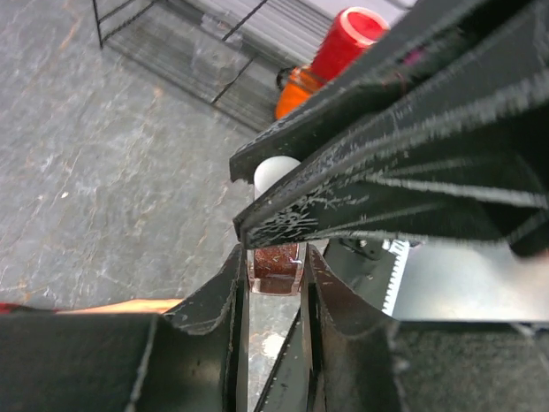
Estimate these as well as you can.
The real-world distance between the point at (x=311, y=200) and the point at (x=163, y=47) is approximately 25 in.
Relative to the camera, the point at (x=69, y=64) sits at a depth of 22 in.
The 3D distance between the point at (x=520, y=309) and the point at (x=175, y=19) comes to 33 in.
Between the point at (x=83, y=170) and the point at (x=69, y=64), the distance is 8 in.
The point at (x=175, y=19) sits 26 in from the camera.
